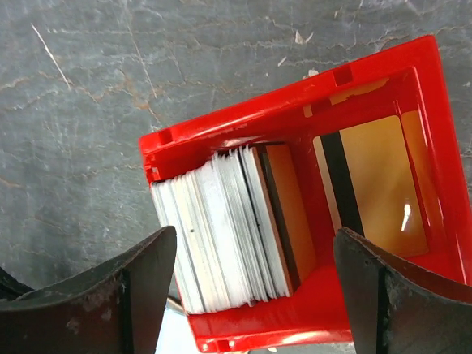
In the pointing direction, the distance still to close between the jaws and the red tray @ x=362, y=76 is 3.3 cm.
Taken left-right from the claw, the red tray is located 4.3 cm to the right.
